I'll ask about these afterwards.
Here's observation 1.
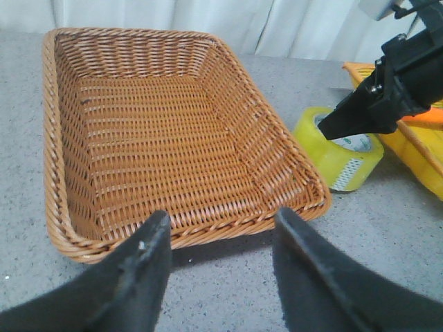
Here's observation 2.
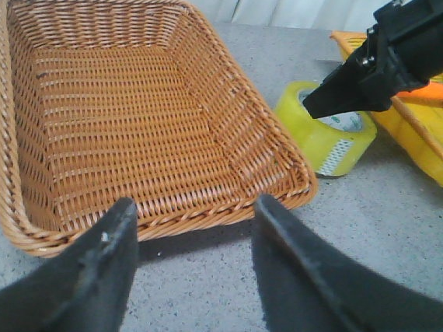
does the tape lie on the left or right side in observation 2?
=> right
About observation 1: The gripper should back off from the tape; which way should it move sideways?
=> left
